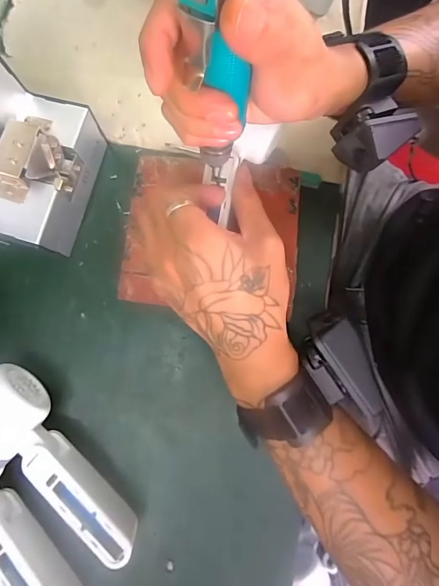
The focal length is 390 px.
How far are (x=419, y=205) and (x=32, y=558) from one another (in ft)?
1.639

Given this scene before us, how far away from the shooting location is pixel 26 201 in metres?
0.286

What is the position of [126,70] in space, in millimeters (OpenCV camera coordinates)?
(-101, -244, 366)

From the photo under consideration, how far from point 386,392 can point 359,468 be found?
221 millimetres

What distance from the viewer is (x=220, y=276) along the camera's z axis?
0.848 feet

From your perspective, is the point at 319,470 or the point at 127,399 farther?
the point at 127,399

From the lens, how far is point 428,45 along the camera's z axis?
25.5 centimetres

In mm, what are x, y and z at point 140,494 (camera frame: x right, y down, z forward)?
(-70, 150, 365)

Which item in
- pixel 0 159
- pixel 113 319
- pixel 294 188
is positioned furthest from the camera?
pixel 113 319

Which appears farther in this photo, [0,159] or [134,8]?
[134,8]

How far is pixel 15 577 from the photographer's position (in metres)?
0.318

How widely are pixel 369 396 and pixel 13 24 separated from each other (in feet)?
1.632

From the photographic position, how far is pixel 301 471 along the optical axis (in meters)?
0.291

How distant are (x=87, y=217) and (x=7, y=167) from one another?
0.106m

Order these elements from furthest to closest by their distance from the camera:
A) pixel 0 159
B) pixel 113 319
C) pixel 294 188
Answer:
pixel 113 319
pixel 294 188
pixel 0 159

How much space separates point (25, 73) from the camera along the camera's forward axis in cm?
36.3

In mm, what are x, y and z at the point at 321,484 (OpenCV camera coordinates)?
(59, 107, 290)

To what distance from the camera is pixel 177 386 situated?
36.6 cm

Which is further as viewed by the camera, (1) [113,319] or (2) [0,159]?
(1) [113,319]

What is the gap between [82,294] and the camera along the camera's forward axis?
36.5cm

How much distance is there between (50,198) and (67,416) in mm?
188

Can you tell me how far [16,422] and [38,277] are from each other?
0.120 m

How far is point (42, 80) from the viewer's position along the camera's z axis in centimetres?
36.7
